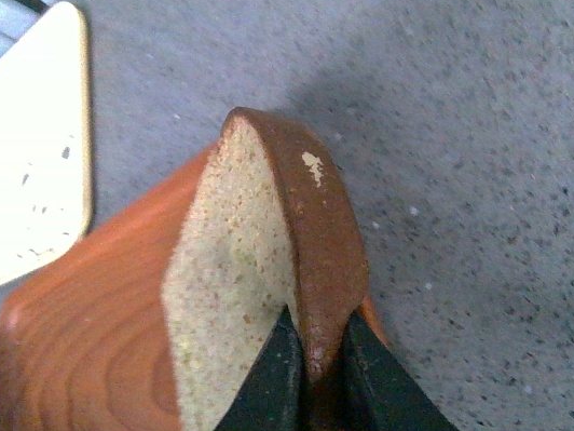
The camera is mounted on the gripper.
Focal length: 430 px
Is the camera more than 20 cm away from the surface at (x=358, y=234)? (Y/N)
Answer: N
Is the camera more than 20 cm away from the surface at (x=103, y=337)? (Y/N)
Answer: Y
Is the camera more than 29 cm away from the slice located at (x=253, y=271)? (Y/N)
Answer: N
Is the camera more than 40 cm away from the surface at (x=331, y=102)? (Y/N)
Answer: N
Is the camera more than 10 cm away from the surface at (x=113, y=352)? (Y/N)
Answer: Y
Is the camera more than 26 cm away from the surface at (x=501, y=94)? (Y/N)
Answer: N
